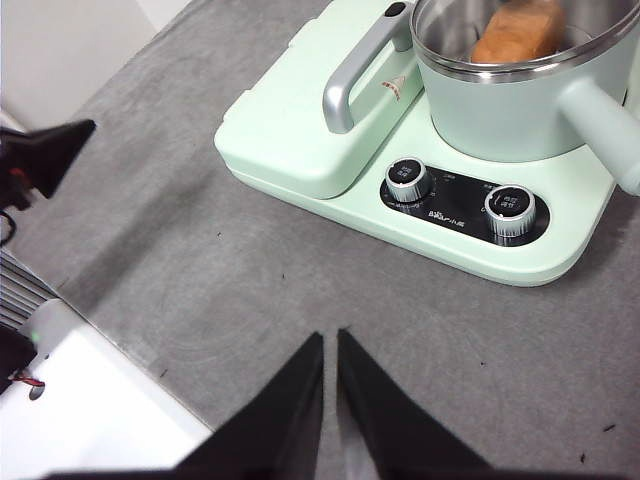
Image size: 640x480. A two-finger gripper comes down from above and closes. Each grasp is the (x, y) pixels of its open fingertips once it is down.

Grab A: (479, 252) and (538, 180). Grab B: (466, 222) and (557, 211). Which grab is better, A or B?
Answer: B

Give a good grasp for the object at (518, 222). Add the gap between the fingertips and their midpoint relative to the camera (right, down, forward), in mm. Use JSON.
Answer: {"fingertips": [[470, 218], [553, 213]], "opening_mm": 54, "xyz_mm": [131, -16, 324]}

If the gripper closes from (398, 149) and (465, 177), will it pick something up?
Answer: No

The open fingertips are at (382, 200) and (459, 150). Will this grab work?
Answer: No

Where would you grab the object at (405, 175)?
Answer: [[379, 168], [441, 202]]

